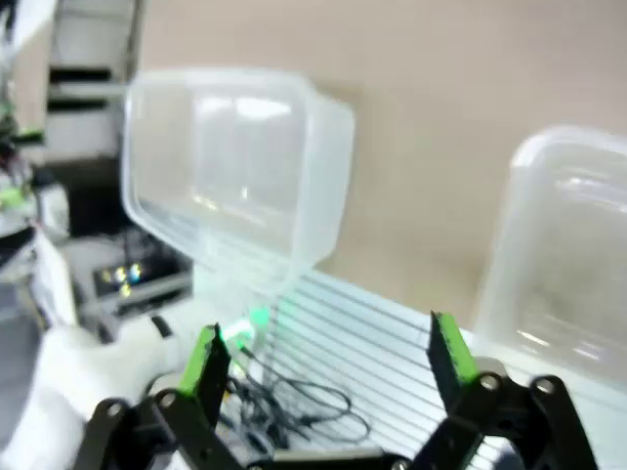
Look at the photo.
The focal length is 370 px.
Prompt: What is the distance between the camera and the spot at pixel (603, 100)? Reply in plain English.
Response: The camera sees the spot at pixel (603, 100) at a depth of 0.22 meters.

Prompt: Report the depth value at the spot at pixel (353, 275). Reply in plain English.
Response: The picture puts the spot at pixel (353, 275) at a depth of 0.41 meters.

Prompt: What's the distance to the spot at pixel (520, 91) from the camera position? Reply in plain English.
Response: The distance from the camera to the spot at pixel (520, 91) is 0.27 meters.

